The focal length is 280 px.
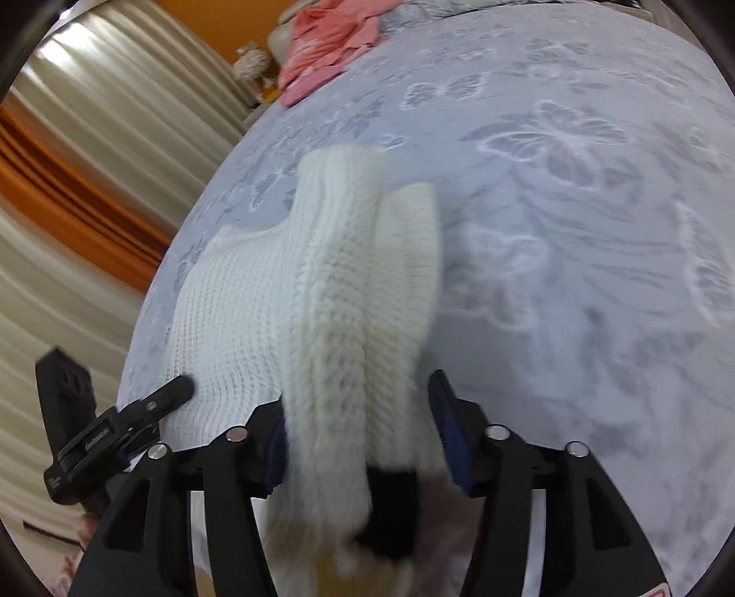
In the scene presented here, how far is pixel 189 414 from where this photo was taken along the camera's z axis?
171 millimetres

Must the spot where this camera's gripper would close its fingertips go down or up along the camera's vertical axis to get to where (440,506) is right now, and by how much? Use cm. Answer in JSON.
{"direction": "down", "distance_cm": 5.3}

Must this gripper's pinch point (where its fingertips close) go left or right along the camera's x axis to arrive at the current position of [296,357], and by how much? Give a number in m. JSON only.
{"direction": "left", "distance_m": 0.027}

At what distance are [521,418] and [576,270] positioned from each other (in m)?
0.079

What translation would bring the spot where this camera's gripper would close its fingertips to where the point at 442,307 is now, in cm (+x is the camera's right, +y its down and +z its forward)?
(3.9, -3.7, 2.1)

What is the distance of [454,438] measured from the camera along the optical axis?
82 millimetres

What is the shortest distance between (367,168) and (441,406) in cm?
12.4

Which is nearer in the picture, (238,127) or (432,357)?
(432,357)

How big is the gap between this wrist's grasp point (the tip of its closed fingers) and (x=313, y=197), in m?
0.098

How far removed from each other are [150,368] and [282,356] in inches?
17.72

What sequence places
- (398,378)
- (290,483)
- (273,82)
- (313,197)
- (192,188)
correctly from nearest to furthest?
(290,483), (398,378), (313,197), (192,188), (273,82)

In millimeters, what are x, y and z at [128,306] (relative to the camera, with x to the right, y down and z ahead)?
(-1159, -10, 1010)

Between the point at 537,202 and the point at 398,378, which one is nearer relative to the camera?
the point at 398,378

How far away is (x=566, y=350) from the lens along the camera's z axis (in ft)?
0.346

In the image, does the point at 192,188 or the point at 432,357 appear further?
the point at 192,188

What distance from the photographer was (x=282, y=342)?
0.332 feet

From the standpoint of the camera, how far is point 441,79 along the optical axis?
0.298 meters

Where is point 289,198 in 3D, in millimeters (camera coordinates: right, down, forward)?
(-100, -140, 331)

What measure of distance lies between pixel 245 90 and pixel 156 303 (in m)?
2.117

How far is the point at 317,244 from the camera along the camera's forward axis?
11.7 cm

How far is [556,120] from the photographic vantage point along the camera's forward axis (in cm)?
16.1

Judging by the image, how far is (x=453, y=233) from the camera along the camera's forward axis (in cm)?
16.8

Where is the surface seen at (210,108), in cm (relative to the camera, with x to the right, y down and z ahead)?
(-107.9, -136.5, 135.1)

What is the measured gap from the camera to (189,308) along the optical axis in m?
0.201

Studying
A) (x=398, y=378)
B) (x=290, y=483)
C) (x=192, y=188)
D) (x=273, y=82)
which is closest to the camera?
(x=290, y=483)

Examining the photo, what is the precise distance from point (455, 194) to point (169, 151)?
5.804ft

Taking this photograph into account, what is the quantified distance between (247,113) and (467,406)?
2.383 metres
